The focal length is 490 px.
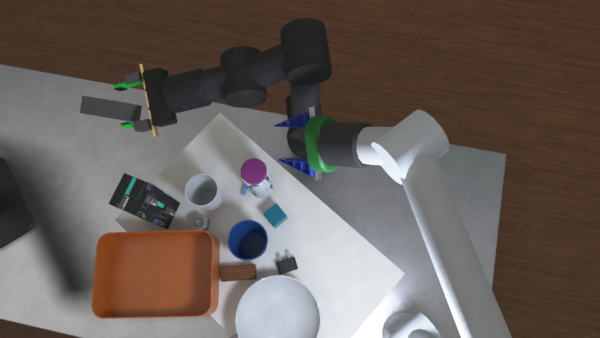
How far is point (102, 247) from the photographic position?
1128 mm

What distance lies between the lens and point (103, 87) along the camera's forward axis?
1.283m

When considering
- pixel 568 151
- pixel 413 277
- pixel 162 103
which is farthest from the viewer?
pixel 568 151

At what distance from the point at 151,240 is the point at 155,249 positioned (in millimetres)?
24

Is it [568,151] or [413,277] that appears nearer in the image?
[413,277]

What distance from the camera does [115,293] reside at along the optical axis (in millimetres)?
1141

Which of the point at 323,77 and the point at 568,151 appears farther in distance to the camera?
the point at 568,151

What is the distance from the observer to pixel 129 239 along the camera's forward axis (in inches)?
46.15

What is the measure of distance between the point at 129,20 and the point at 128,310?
1.525 meters

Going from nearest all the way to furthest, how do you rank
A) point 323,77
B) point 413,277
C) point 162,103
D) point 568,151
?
point 323,77
point 162,103
point 413,277
point 568,151

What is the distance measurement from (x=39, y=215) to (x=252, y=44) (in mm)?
1240

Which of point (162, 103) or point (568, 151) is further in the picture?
point (568, 151)

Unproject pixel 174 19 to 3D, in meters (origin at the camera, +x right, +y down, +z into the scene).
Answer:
(-0.565, -0.671, 2.212)

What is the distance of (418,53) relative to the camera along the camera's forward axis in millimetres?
2113

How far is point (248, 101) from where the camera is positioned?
0.857 meters

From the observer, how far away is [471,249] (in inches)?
23.66

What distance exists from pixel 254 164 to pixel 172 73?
1252 millimetres

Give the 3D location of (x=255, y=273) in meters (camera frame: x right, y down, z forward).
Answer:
(-0.101, 0.237, 1.120)

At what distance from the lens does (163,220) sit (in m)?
1.128

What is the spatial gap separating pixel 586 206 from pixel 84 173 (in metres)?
1.794

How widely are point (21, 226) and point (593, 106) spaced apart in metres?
2.088

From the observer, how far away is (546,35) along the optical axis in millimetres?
2107

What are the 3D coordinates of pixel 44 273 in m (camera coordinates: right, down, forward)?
(-0.605, 0.248, 1.165)
